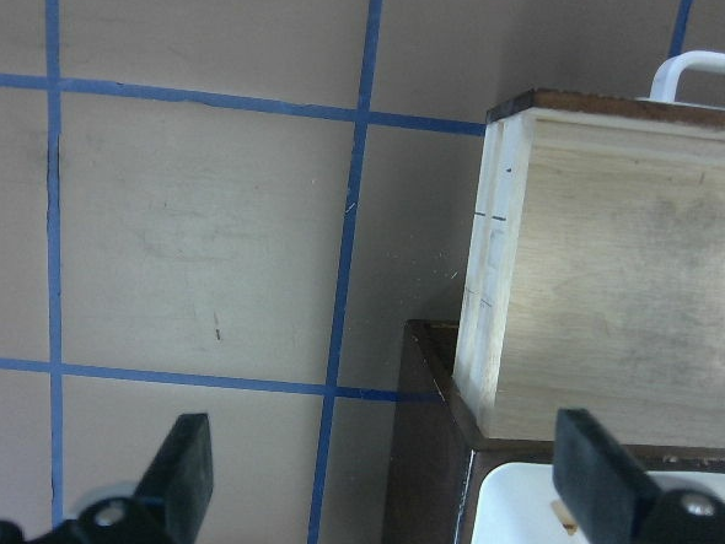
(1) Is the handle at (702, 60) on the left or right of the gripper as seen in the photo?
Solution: Right.
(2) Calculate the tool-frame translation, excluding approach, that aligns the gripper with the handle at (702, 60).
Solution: Right 18.0 cm / up 12.2 cm.
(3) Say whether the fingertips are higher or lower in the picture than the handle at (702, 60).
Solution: Lower.
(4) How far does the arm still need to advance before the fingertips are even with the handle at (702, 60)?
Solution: 18.4 cm.
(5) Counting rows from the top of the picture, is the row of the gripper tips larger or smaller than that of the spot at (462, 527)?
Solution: Smaller.
